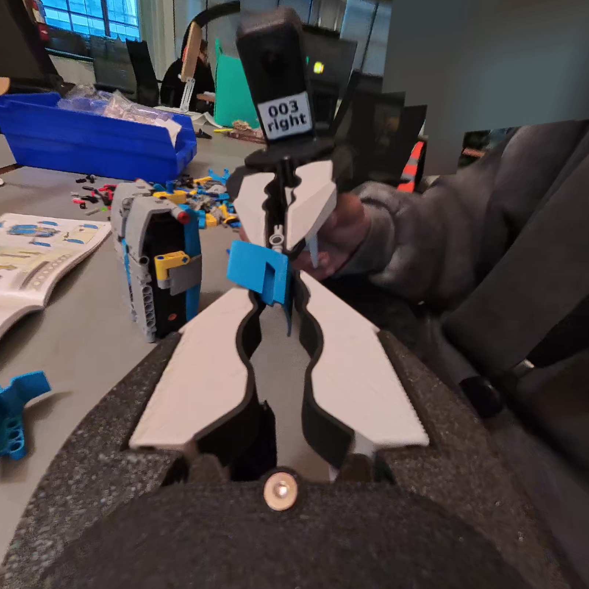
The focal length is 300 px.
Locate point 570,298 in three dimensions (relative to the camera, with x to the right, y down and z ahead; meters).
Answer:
(0.206, 0.003, 0.229)

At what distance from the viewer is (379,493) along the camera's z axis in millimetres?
51

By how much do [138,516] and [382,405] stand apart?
5.3 cm

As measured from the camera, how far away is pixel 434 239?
0.332 metres

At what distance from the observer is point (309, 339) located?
107mm

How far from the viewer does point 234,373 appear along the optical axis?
0.256 ft

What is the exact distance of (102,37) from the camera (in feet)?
15.976

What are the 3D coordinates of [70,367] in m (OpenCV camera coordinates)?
(-0.164, 0.054, 0.209)

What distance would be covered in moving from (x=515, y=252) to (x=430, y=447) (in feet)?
0.912

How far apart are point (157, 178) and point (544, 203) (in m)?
0.574

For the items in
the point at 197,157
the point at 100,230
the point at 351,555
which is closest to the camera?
the point at 351,555

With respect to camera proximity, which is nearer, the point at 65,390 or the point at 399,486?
the point at 399,486

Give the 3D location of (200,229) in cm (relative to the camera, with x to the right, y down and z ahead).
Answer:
(-14.1, -9.6, 43.7)

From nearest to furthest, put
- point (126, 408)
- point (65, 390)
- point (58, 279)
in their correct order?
point (126, 408) < point (65, 390) < point (58, 279)

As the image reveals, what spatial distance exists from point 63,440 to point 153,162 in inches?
19.93

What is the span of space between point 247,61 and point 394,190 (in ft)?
0.620

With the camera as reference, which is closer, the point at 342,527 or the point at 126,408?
the point at 342,527

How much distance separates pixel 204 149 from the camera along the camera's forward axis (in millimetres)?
910

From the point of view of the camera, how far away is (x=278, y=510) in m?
0.050

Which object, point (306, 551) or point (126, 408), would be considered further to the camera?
point (126, 408)

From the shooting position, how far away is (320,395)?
0.240ft

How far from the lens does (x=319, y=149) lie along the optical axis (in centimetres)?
22.0

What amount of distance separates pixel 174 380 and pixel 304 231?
3.95 inches
